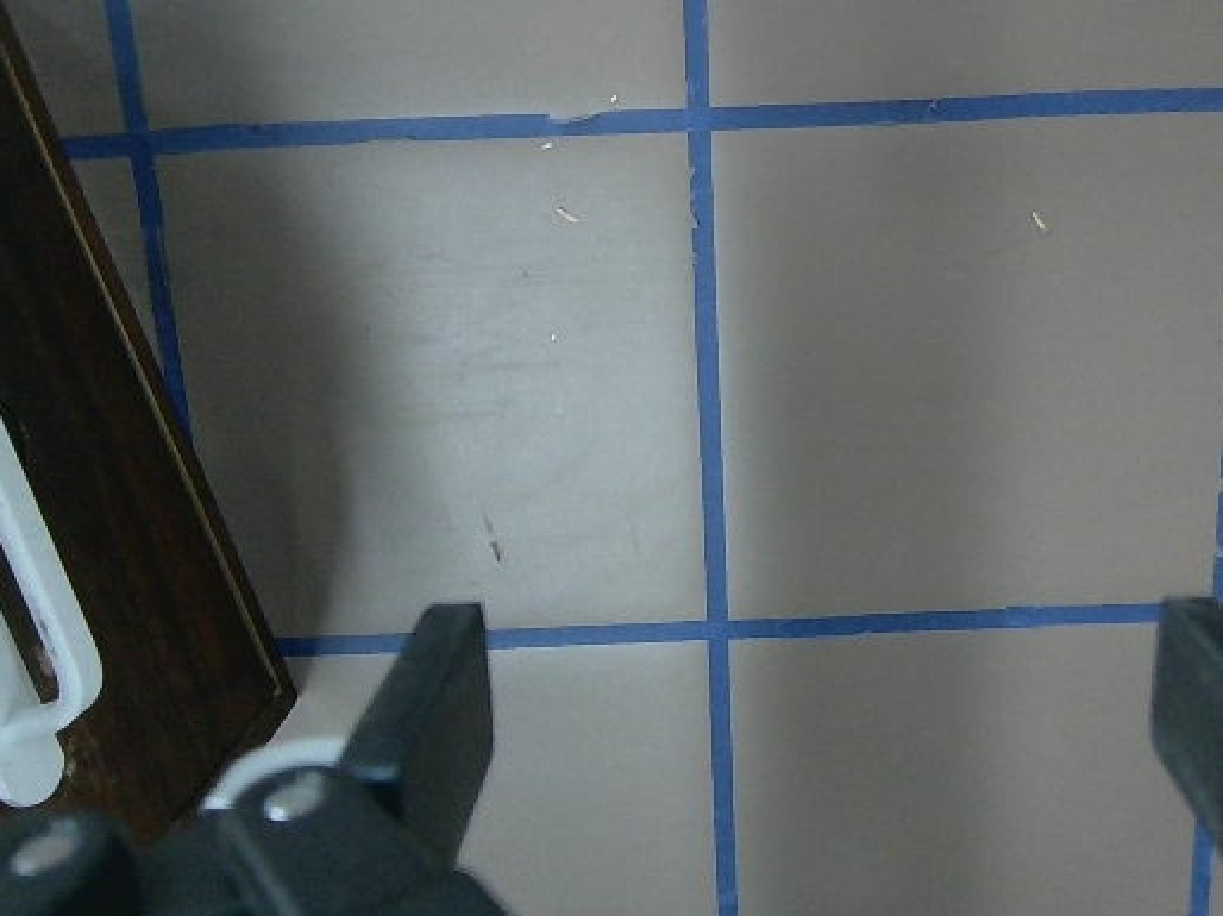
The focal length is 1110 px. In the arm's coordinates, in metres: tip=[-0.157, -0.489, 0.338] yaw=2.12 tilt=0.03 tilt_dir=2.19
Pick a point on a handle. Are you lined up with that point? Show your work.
Handle: pixel (15, 729)
Spot straight below the gripper: (763, 290)
Gap right in the image ≈ -0.240 m
Gap up in the image ≈ -0.110 m
Image right, in the arm's axes = (cos(yaw), sin(yaw)) = (cos(2.12), sin(2.12)) = (-0.522, 0.853)
Image up, in the arm's axes = (-sin(yaw), cos(yaw)) = (-0.853, -0.522)
Move = gap right × image right + gap up × image up = -0.240 × (-0.522, 0.853) + (-0.110) × (-0.853, -0.522) = (0.219, -0.147) m
Target = tip + move = (-0.157, -0.489) + (0.219, -0.147) = (0.062, -0.636) m
Length of the move = √(0.219² + (-0.147)²) = 0.264 m
Lined up (within 0.02 m)? 0.264 ≥ 0.02, so no
